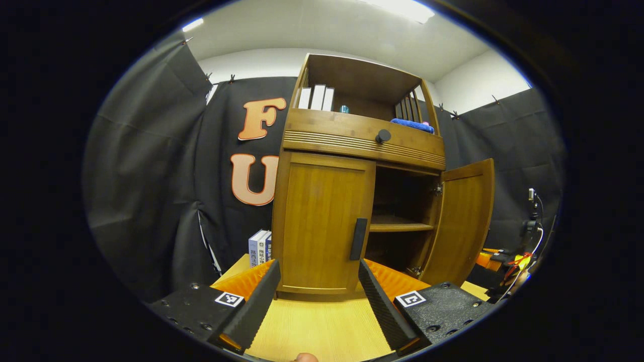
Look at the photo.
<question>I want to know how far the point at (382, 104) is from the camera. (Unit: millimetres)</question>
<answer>It's 860 mm away.</answer>
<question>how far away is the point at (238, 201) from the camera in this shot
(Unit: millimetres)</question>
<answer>Its depth is about 866 mm.</answer>
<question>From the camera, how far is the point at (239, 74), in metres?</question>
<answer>That's 0.847 m.</answer>
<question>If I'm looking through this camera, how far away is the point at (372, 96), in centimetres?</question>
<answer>That's 81.7 cm.</answer>
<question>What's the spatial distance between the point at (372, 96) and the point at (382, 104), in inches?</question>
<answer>Approximately 3.7 in.</answer>
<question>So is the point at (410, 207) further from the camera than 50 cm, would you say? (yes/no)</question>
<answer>Yes.</answer>
